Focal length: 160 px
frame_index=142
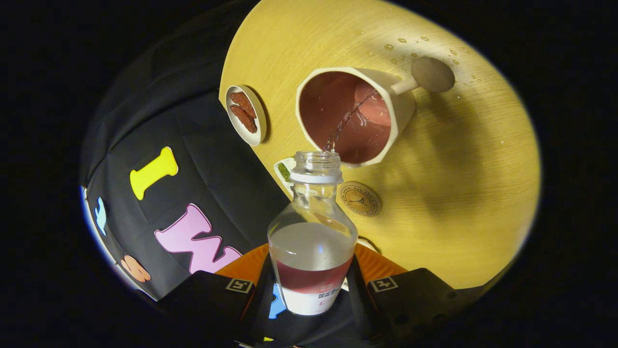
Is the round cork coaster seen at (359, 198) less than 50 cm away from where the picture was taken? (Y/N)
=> Y
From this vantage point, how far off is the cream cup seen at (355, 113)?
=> 16 cm
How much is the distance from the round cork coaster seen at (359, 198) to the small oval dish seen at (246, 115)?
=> 37 cm
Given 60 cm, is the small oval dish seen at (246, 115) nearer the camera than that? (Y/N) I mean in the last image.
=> Y
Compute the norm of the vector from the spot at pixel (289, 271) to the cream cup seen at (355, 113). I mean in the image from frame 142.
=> 18 cm
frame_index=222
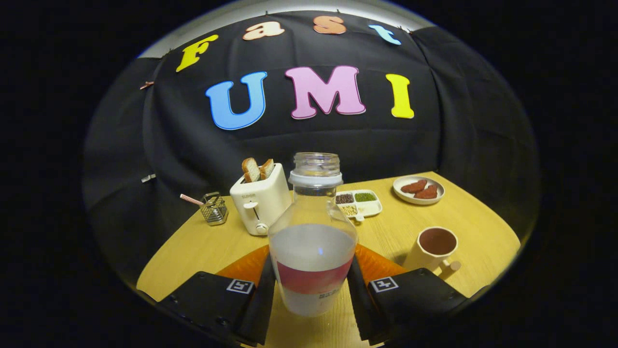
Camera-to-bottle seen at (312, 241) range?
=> 8 cm
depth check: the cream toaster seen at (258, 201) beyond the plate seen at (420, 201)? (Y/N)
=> N
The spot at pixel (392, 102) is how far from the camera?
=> 63 cm
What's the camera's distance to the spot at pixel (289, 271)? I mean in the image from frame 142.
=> 8 cm
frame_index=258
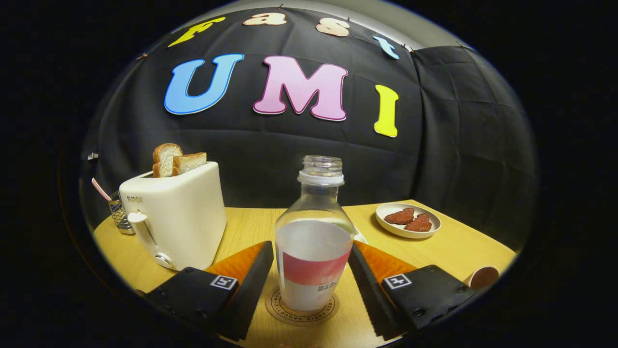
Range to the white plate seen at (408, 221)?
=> 36 cm
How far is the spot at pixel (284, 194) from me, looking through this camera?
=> 54 cm
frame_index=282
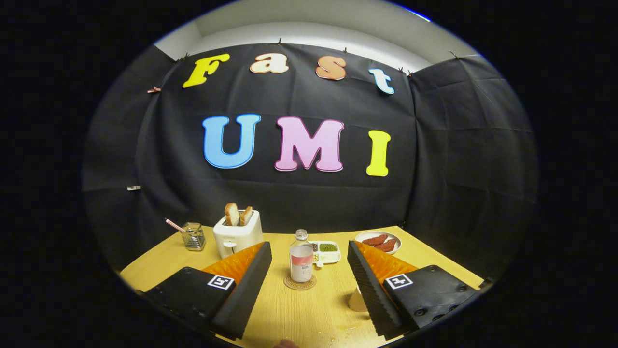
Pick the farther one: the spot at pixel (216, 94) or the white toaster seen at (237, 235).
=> The spot at pixel (216, 94)
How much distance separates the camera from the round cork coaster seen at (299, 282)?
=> 34 cm
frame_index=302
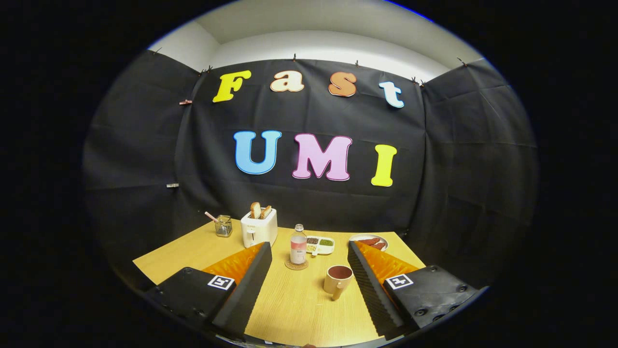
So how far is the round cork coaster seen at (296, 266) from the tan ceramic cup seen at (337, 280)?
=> 22 cm
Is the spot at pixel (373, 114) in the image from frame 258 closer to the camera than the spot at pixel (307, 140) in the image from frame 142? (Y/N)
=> N
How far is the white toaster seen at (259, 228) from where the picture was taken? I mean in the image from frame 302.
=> 57 cm
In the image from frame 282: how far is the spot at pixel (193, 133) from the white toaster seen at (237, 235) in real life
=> 67 cm
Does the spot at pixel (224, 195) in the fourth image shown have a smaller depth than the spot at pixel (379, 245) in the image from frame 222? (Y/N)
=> N
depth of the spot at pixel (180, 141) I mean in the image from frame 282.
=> 60 cm
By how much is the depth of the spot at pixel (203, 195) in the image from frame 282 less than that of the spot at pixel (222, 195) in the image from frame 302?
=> 26 cm
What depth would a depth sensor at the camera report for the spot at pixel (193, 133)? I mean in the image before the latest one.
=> 62 cm
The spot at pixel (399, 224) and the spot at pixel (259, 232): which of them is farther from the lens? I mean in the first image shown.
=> The spot at pixel (259, 232)
